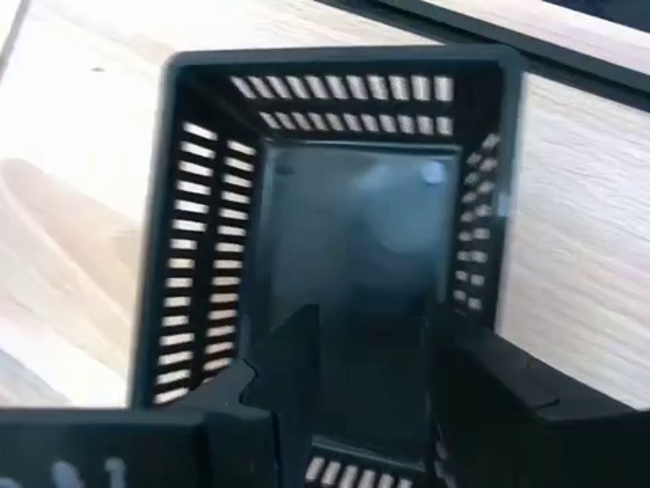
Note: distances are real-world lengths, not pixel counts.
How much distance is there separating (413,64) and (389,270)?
8.0 centimetres

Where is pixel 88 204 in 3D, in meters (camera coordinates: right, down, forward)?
(-0.120, -0.020, 0.222)

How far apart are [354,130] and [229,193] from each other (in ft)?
0.180

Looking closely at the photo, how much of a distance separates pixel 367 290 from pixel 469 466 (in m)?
0.098

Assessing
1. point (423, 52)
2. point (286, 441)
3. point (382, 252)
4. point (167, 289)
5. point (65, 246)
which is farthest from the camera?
point (65, 246)

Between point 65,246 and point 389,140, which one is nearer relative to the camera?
point 389,140

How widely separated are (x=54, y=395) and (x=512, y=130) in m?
0.310

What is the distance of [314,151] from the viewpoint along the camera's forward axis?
7.17 inches

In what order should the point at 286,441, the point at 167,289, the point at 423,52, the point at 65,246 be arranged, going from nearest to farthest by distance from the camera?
the point at 286,441, the point at 423,52, the point at 167,289, the point at 65,246

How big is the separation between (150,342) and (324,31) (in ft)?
0.469

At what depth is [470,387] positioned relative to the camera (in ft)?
0.252

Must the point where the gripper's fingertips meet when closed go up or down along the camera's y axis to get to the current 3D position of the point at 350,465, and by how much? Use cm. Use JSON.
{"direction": "down", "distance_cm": 7.0}

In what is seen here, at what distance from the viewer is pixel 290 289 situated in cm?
18.3

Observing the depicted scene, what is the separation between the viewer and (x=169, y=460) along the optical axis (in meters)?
0.034

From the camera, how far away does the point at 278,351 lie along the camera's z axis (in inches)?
2.97

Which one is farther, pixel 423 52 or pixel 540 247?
pixel 540 247

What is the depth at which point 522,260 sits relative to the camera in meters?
0.165

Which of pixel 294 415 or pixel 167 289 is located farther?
pixel 167 289

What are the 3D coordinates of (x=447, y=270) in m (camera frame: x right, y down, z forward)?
(0.046, 0.010, 0.164)

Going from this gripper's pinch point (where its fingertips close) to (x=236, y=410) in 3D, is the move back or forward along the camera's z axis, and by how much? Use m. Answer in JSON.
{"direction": "back", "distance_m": 0.053}

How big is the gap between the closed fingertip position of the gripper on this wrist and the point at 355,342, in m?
0.069

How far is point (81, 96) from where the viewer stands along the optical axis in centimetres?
22.4

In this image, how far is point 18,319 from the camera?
295mm

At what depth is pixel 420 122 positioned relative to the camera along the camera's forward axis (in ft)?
0.505

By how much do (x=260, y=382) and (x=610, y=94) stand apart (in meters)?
0.169

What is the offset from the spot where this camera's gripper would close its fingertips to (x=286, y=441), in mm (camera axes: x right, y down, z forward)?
(-18, 11, -44)

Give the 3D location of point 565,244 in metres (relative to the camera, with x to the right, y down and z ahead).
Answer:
(0.090, 0.000, 0.161)
